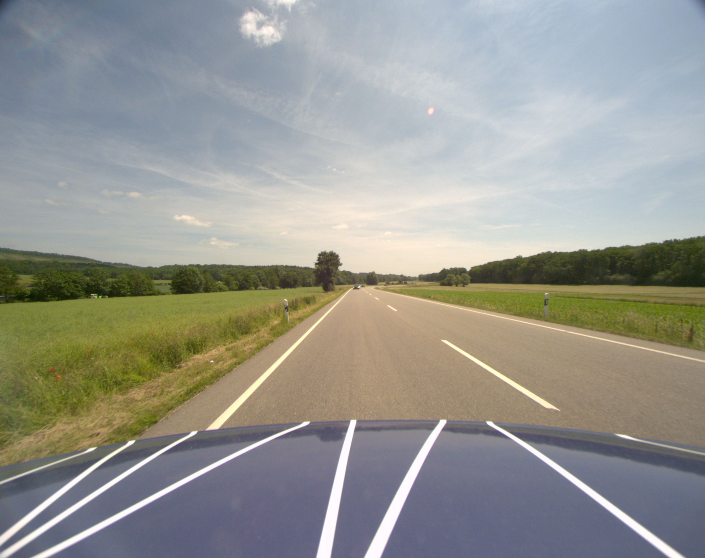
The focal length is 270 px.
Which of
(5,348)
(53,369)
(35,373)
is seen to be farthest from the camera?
(5,348)

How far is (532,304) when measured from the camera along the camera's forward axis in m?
34.3

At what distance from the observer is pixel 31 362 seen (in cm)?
556

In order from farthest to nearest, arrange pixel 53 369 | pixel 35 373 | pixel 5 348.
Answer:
pixel 5 348 → pixel 53 369 → pixel 35 373

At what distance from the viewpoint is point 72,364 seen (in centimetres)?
593

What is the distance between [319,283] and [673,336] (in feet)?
195

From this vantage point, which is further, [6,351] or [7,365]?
[6,351]

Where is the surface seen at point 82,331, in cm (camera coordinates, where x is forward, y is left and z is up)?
(956, 971, -189)

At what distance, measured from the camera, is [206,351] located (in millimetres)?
7573

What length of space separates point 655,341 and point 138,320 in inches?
791

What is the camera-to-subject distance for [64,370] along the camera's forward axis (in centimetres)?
572

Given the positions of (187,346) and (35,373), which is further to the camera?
(187,346)

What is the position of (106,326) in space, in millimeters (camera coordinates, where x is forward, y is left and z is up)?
(10485, 9715, -1854)

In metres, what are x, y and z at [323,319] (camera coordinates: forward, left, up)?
(12.88, 1.39, -1.95)

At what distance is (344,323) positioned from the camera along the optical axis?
11203 millimetres

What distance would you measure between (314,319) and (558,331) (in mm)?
9663

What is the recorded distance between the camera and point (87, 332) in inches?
360

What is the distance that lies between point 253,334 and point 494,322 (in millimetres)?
9612

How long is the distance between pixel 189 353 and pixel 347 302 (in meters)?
17.0

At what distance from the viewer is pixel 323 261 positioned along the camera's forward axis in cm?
6192

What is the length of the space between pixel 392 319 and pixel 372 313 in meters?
2.79

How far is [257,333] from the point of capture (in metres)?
10.7

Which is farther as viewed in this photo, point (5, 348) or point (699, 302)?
point (699, 302)
